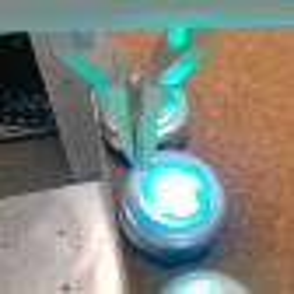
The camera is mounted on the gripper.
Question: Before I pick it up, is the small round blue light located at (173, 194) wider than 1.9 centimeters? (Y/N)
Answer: Y

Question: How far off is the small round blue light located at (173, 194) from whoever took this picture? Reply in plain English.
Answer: It's roughly 21.9 centimeters from the lens.

